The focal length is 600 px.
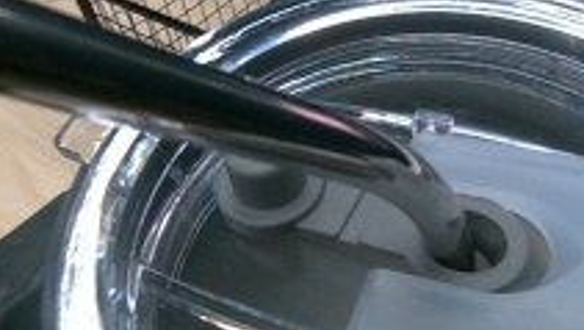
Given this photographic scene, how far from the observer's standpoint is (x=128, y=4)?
0.31 meters

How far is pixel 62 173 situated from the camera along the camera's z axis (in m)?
0.37

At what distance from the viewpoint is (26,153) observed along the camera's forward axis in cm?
38.8

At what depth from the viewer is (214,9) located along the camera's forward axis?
463mm
